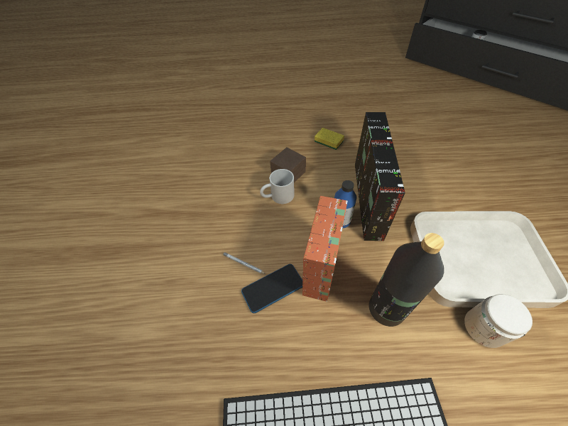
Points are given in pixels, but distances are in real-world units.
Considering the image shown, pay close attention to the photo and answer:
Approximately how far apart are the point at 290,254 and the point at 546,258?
65.3cm

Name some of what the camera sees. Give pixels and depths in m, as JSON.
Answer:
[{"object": "box", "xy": [290, 162], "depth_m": 0.939}, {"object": "jar", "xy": [498, 321], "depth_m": 0.588}, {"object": "tray", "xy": [491, 259], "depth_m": 0.781}, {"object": "bottle", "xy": [407, 280], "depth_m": 0.511}]

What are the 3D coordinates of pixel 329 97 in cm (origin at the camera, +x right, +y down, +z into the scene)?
(19.8, -49.9, 127.2)

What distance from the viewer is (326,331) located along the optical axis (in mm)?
690

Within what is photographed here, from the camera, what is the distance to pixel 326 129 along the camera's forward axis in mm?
1099

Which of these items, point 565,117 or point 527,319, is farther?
point 565,117

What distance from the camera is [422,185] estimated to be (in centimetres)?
94.9

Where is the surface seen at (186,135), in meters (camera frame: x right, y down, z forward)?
(-0.382, -0.302, 1.152)

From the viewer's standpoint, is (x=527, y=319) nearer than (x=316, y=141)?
Yes

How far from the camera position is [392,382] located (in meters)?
0.611

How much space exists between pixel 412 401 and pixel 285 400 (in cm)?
25.4

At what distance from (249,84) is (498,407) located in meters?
1.387

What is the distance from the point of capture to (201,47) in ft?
5.299

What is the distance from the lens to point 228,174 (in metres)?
1.015

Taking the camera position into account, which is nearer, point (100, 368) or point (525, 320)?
point (525, 320)

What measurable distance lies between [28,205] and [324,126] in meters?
1.062

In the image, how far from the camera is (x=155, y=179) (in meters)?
1.015

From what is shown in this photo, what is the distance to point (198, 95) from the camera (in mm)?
1323
